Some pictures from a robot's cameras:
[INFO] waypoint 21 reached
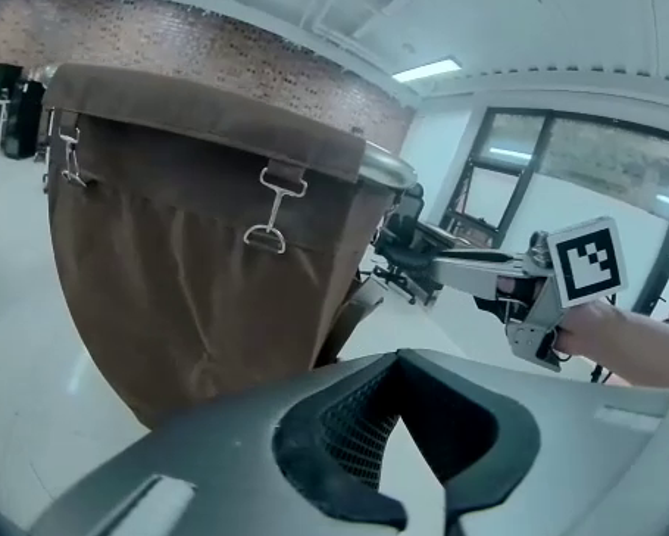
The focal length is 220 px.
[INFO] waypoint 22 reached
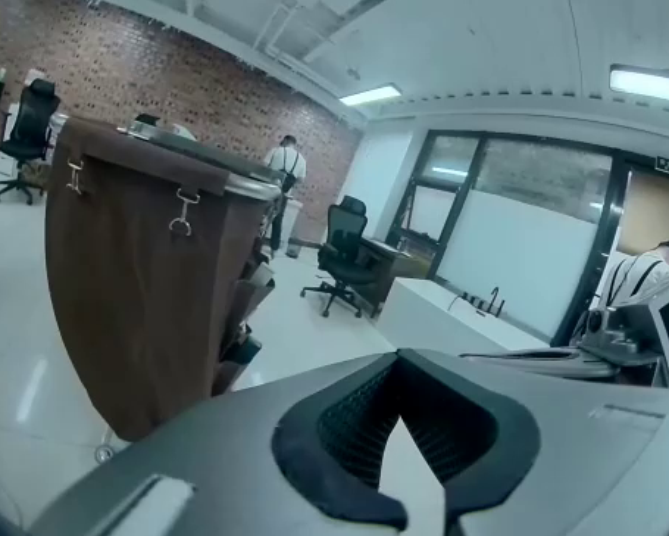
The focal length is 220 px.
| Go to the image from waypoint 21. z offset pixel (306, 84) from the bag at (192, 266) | 8.4 feet. |
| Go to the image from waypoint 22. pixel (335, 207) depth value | 7.5 feet. |
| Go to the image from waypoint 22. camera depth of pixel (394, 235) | 10.4 feet. |
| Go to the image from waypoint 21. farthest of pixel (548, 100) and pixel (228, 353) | Pixel (548, 100). |
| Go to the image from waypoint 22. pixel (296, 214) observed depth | 10.8 feet. |
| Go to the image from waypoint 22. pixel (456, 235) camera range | 7.9 feet. |
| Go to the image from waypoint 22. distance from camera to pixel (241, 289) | 1.3 feet. |
